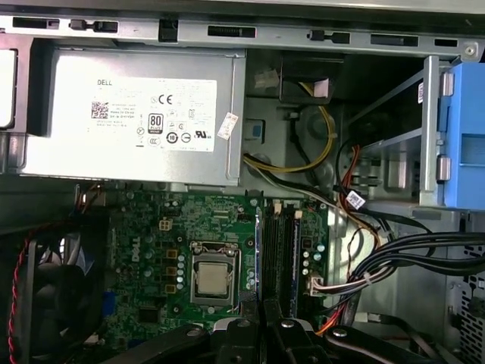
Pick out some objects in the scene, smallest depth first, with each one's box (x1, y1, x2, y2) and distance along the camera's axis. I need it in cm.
- black cooling fan: [12, 217, 108, 363]; 20.8 cm
- black cable bundle: [324, 232, 485, 325]; 24.7 cm
- yellow cable: [244, 83, 335, 173]; 27.0 cm
- green motherboard: [104, 190, 327, 353]; 31.6 cm

